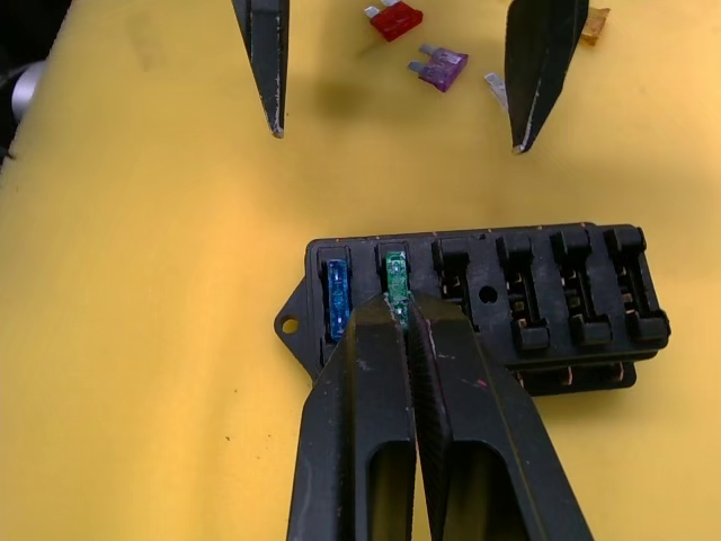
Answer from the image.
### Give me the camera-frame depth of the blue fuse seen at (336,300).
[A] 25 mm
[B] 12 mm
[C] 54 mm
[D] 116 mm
D

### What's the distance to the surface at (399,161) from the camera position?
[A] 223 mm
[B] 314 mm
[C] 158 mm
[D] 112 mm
C

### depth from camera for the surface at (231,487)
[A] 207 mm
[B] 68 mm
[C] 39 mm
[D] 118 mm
D

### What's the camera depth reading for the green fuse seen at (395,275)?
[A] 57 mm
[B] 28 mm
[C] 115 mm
C

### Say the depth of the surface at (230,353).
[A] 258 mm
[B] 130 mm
B

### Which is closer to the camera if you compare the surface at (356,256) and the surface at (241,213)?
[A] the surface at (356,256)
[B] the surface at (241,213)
A

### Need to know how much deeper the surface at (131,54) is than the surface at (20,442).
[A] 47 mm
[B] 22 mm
A

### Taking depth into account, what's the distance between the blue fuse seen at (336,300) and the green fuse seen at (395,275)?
17 mm

